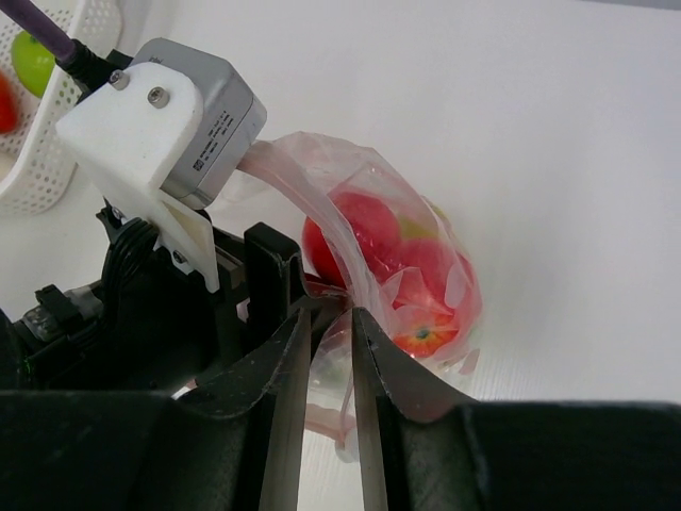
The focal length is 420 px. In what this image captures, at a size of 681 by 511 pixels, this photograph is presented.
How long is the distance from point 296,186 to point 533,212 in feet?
1.044

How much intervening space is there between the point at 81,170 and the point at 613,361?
1.972ft

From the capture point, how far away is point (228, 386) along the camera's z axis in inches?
3.10

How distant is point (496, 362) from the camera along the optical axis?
15.10 inches

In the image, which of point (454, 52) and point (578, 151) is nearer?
point (578, 151)

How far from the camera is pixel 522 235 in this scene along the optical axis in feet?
1.332

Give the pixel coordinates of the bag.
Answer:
[426,277]

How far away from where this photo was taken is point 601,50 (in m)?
0.442

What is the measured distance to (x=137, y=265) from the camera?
0.513 feet

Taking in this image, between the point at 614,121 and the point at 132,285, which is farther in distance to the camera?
the point at 614,121

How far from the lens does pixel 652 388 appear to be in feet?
1.185

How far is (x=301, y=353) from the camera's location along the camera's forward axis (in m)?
0.119

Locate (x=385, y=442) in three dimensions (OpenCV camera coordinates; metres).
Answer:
(0.007, 0.029, 0.066)

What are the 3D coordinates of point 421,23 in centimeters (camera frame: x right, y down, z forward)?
(9.4, -27.2, 47.9)

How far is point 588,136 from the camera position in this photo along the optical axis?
0.421m

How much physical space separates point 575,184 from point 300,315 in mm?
382

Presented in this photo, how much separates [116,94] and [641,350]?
43.7 centimetres

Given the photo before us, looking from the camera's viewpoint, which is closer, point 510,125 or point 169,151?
point 169,151
